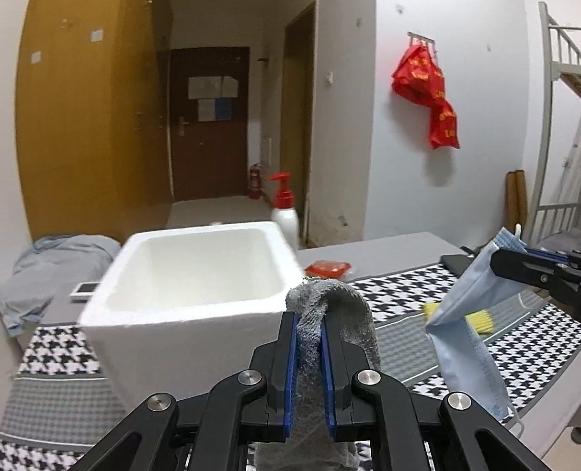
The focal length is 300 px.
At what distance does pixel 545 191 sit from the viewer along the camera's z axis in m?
1.707

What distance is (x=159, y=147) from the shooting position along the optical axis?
108.14 inches

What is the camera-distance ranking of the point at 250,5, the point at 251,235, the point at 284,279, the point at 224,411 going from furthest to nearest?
the point at 250,5, the point at 251,235, the point at 284,279, the point at 224,411

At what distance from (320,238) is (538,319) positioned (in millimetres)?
1867

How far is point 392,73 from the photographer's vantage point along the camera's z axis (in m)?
1.310

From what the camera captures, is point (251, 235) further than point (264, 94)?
No

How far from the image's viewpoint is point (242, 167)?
391.5cm

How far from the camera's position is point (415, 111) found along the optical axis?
142.9cm

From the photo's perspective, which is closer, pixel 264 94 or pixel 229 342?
pixel 229 342

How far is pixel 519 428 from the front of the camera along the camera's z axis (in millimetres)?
203

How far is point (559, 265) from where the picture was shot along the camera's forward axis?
0.368 ft

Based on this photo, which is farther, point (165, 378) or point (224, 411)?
point (165, 378)

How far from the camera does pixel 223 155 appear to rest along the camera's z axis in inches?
148.86

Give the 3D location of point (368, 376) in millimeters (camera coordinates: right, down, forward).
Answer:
(23, 41, 77)

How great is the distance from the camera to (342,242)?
1878mm

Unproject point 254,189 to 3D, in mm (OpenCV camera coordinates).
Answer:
(-486, -617, 3878)

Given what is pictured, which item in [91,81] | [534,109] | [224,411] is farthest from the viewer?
[534,109]

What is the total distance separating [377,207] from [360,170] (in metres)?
0.225

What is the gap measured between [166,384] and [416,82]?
5.093 ft

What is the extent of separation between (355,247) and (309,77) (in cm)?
207.3

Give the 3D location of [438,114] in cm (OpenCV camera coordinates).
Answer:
(81.7, -68.8, 139.6)

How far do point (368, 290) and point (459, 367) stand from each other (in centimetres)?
33.5

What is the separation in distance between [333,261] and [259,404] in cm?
54.6
